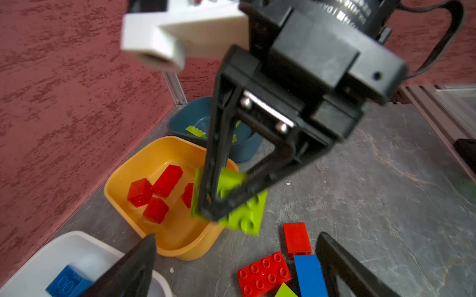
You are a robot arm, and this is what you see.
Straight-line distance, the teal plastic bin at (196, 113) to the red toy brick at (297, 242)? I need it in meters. 0.405
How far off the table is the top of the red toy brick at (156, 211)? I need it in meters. 0.034
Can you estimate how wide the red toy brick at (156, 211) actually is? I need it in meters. 0.035
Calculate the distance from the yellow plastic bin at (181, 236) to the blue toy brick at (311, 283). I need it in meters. 0.199
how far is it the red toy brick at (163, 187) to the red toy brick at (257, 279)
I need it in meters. 0.229
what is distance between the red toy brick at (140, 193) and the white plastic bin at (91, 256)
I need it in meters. 0.109
